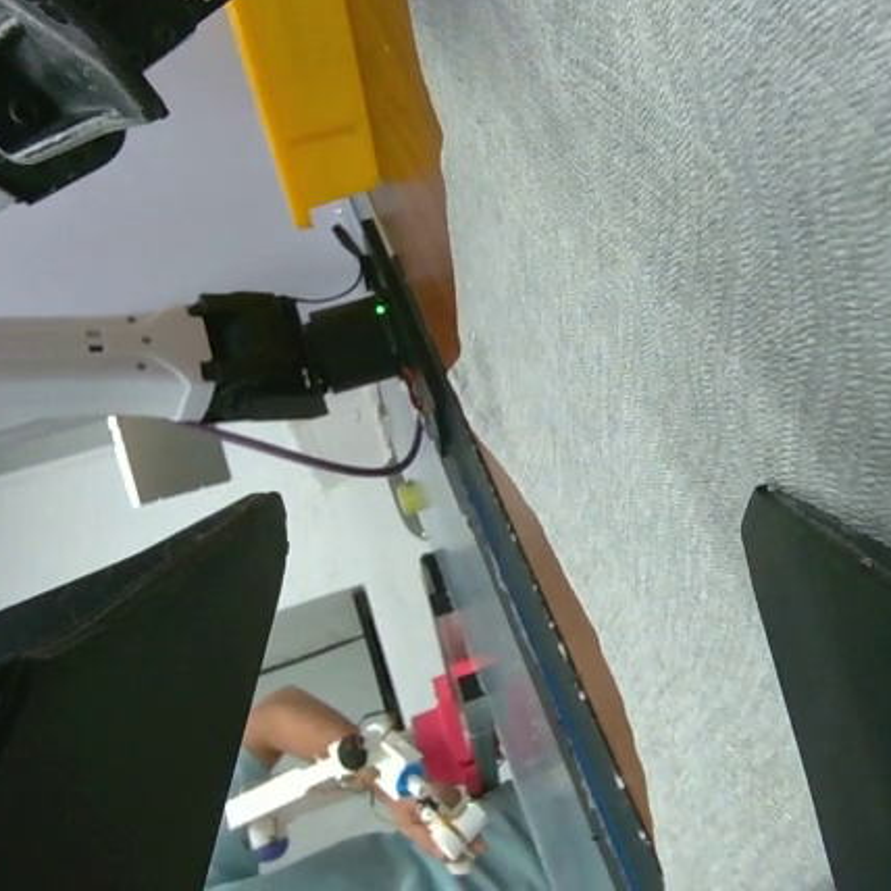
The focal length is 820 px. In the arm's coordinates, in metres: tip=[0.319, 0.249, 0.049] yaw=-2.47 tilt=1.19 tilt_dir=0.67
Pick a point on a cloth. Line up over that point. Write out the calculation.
Cloth: at (806, 167)
Spot straight below the gripper: (722, 434)
Gap right in the picture ≈ 0.002 m
Gap up in the picture ≈ 0.061 m
Picture right, in the arm's axes = (cos(yaw), sin(yaw)) = (cos(-2.47), sin(-2.47)) = (-0.783, -0.622)
Picture up, in the arm's axes = (-sin(yaw), cos(yaw)) = (0.622, -0.783)
Move = gap right × picture right + gap up × picture up = 0.002 × (-0.783, -0.622) + 0.061 × (0.622, -0.783) = (0.036, -0.049) m
New position = tip + move = (0.319, 0.249) + (0.036, -0.049) = (0.355, 0.200) m
Distance to move = √(0.036² + (-0.049)²) = 0.061 m
Lined up before the move (within 0.02 m)? 0.061 ≥ 0.02, so no
